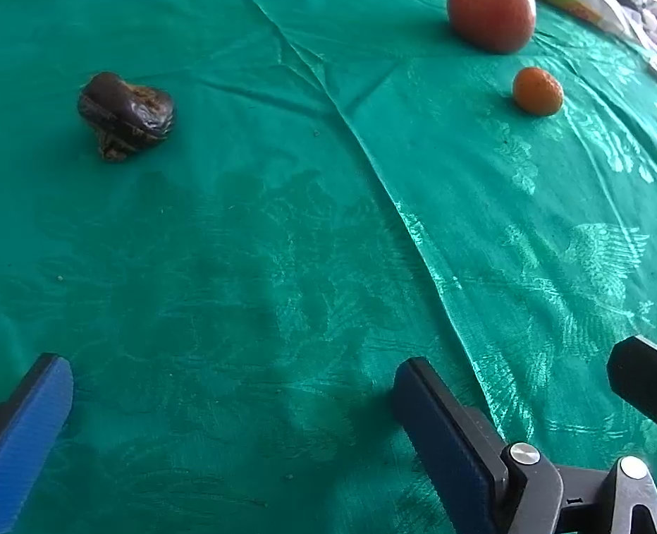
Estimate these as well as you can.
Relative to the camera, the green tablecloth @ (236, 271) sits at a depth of 134 mm.
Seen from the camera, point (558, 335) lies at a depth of 144 mm.
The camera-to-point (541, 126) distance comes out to 223 mm.
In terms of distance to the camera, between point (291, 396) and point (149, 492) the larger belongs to point (291, 396).
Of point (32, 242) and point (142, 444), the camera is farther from point (32, 242).
